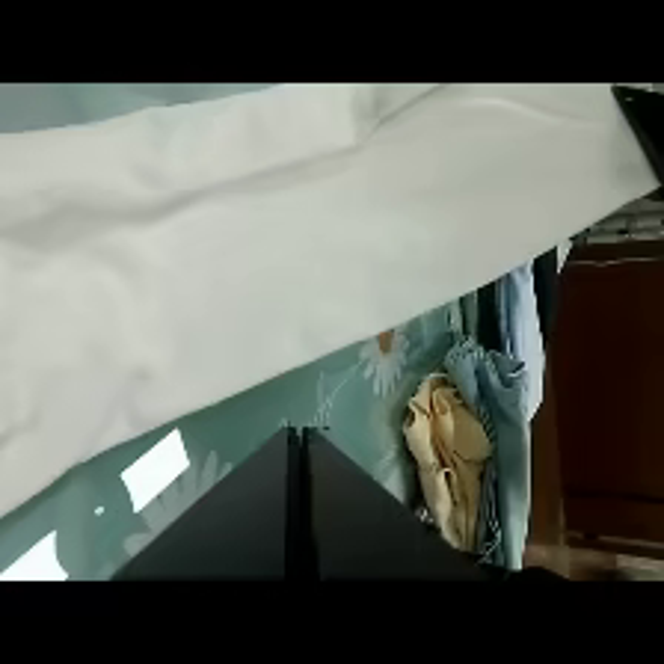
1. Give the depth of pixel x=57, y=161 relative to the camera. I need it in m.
0.325 m
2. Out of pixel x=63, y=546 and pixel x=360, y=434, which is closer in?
pixel x=63, y=546
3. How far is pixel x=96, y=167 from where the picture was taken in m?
0.344 m
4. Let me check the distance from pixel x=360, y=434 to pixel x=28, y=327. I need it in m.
0.355 m
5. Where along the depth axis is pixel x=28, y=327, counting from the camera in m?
0.312 m
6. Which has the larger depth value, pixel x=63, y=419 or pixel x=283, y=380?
pixel x=283, y=380
